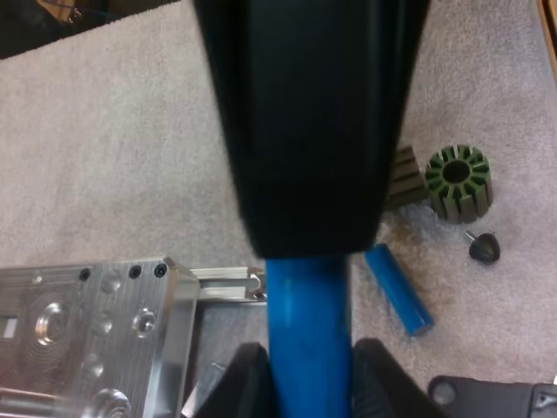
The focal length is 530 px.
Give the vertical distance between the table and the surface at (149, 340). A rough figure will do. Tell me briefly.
It's 57 millimeters up.
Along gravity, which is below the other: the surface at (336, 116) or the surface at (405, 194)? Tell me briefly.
It's the surface at (405, 194).
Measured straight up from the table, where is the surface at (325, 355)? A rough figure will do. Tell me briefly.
Its height is 267 millimeters.
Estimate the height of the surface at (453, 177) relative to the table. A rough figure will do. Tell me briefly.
Its height is 35 millimeters.
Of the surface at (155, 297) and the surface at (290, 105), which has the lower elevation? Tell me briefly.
It's the surface at (155, 297).
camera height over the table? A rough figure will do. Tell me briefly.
The camera is at 357 millimeters.
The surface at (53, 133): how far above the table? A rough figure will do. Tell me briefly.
Its height is 0 millimeters.
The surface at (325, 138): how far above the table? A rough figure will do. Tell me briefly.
It's 283 millimeters up.
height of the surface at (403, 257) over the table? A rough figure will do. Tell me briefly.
Its height is 0 millimeters.
